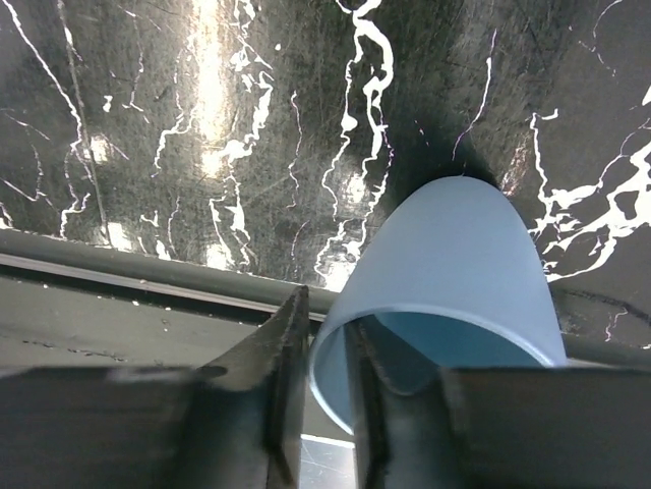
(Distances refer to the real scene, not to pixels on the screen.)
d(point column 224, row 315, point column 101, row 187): 11 centimeters.
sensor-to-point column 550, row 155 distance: 18 centimeters.
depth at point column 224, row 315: 27 centimeters.
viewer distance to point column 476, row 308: 10 centimeters.
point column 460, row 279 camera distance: 11 centimeters.
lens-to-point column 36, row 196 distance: 22 centimeters.
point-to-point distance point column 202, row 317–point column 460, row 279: 20 centimeters.
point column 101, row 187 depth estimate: 22 centimeters.
